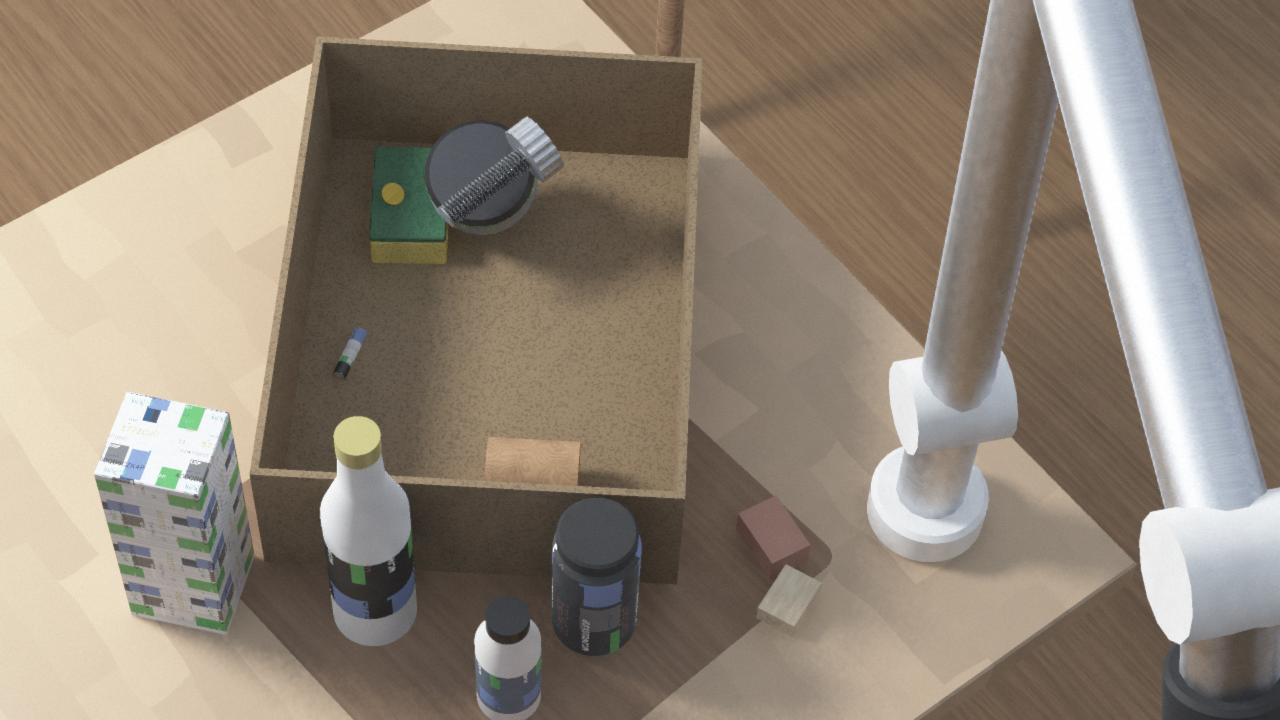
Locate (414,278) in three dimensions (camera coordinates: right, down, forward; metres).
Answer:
(-0.176, -0.064, 2.001)

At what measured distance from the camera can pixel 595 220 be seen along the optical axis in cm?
203.9

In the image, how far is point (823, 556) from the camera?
1.88 metres

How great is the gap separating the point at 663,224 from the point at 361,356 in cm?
26.8

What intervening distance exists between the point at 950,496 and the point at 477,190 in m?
0.42

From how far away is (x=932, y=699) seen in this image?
181.3cm

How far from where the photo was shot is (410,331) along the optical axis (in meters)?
1.97

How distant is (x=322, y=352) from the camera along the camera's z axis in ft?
6.42

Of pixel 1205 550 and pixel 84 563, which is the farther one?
pixel 84 563

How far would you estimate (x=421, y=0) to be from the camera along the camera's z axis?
301.3cm

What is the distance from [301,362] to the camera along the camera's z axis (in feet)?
6.41

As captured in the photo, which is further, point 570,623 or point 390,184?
point 390,184

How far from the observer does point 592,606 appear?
175.6 cm

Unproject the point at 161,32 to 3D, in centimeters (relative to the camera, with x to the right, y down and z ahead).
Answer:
(-55.6, -38.0, 297.1)

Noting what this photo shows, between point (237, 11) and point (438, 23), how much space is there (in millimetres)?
899

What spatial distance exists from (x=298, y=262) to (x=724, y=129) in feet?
3.56

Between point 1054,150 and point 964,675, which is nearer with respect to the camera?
point 964,675
